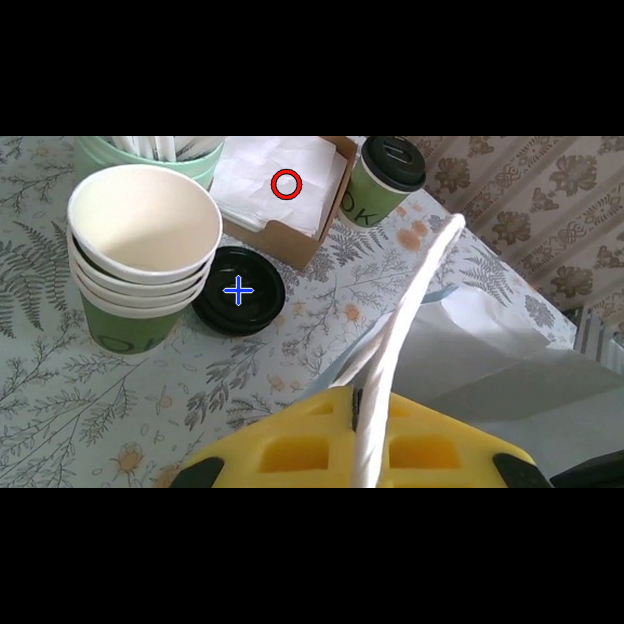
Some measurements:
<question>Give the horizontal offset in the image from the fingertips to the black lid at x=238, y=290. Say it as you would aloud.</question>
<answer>one hundred thirteen millimetres to the left</answer>
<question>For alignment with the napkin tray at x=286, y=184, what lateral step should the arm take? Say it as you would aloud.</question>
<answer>eighty millimetres to the left</answer>
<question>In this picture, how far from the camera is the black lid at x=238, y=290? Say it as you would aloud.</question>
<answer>four hundred nineteen millimetres</answer>
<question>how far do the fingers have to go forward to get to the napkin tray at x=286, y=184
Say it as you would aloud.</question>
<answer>four hundred twenty-four millimetres</answer>
